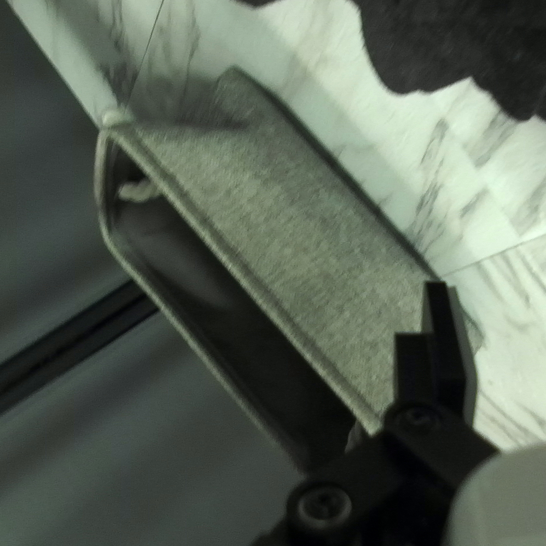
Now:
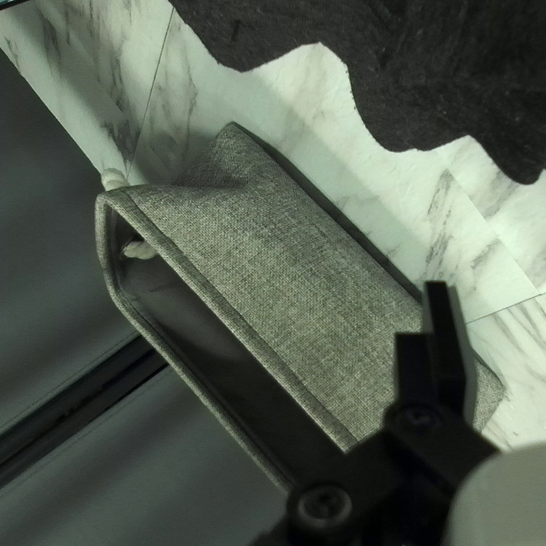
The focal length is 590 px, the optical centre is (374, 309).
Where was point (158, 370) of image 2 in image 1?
[147, 315]
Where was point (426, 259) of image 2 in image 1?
[416, 208]
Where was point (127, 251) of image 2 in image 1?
[123, 191]
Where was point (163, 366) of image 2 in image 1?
[153, 311]
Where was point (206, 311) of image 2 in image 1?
[197, 255]
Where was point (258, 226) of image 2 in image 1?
[258, 167]
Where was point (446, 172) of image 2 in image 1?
[441, 121]
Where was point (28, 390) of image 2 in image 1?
[13, 329]
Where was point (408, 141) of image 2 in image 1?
[412, 81]
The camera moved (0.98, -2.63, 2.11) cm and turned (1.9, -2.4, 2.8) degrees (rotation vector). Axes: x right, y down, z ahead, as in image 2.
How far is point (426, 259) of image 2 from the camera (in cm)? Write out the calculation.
In image 1: (416, 208)
Lens distortion: small
Corrected for the turn = (416, 208) rotated by (-1.9, 2.4, -2.8) degrees = (436, 225)
Shift in y = 225 − 259 = -34 px
Pixels from centre = 225 − 309 = -84 px
Depth = (focal length × move down − pixels from centre × move ahead) / shift = (590 × (-2.63) − (-84) × 2.11) / (-34) = (-1551.7 − (-177.24)) / (-34) = -1374.46 / (-34) = 40.4 cm
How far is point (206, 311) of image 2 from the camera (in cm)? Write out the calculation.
In image 1: (197, 255)
Lens distortion: small
Corrected for the turn = (197, 255) rotated by (-1.9, 2.4, -2.8) degrees = (222, 283)
Shift in y = 283 − 311 = -28 px
Pixels from centre = 283 − 309 = -26 px
Depth = (focal length × move down − pixels from centre × move ahead) / shift = (590 × (-2.63) − (-26) × 2.11) / (-28) = (-1551.7 − (-54.86)) / (-28) = -1496.84 / (-28) = 53.5 cm
